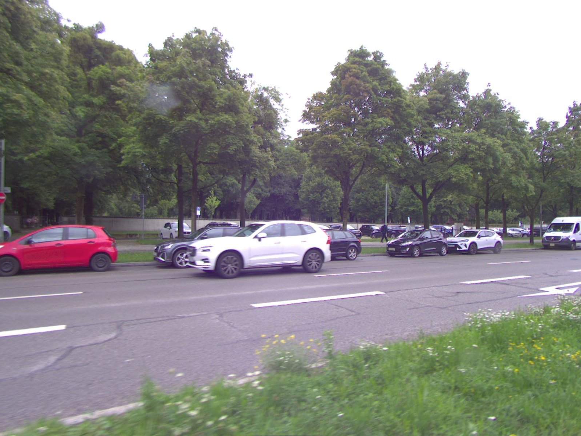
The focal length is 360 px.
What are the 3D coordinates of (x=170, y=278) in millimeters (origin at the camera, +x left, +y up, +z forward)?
(3171, -1538, 9408)

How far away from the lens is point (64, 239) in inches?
443

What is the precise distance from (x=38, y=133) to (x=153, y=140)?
459cm

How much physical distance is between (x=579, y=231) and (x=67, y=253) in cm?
3505

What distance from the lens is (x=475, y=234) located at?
72.5ft

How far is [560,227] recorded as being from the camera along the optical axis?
93.8ft

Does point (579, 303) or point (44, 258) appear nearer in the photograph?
point (579, 303)

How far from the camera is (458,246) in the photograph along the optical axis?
70.5 ft

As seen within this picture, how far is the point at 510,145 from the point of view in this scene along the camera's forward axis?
25.3 metres

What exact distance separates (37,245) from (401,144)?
1819 centimetres

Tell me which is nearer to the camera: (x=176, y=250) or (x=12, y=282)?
(x=12, y=282)

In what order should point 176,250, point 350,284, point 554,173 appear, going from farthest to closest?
1. point 554,173
2. point 176,250
3. point 350,284

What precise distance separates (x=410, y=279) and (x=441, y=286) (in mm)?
1248

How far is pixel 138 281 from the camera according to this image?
893 centimetres

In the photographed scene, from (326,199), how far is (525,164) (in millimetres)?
27142

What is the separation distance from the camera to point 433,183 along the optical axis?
2382 centimetres

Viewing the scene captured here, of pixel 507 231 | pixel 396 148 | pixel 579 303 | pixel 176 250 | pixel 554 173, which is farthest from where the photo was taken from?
pixel 507 231

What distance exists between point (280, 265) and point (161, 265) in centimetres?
438

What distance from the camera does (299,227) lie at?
38.4ft

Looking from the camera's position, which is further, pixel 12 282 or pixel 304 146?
pixel 304 146

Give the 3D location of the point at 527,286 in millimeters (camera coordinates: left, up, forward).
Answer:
(-5532, -1539, 8393)

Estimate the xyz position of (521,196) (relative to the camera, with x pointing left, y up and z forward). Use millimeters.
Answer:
(-20278, 1789, 31574)

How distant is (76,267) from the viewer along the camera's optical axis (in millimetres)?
11862
